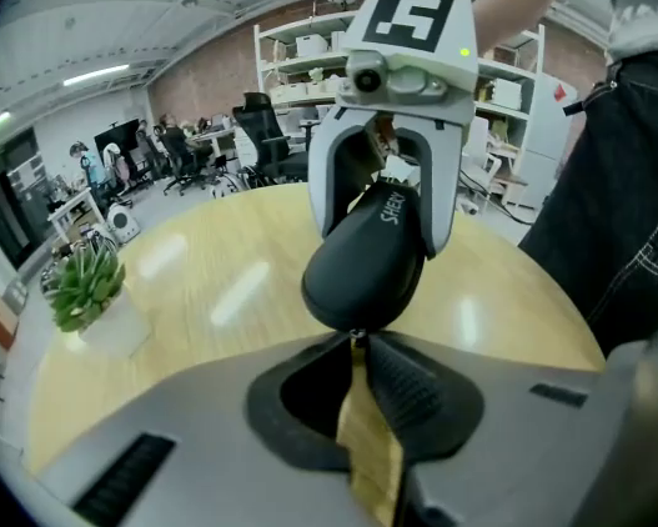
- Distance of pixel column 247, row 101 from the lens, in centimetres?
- approx. 119.8 centimetres
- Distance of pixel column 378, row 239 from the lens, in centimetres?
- approx. 11.1 centimetres
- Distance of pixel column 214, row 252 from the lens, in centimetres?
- approx. 20.5 centimetres
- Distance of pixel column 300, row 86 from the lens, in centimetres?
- approx. 154.0 centimetres
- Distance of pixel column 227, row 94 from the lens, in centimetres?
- approx. 230.0 centimetres
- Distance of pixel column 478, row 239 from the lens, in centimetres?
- approx. 16.9 centimetres
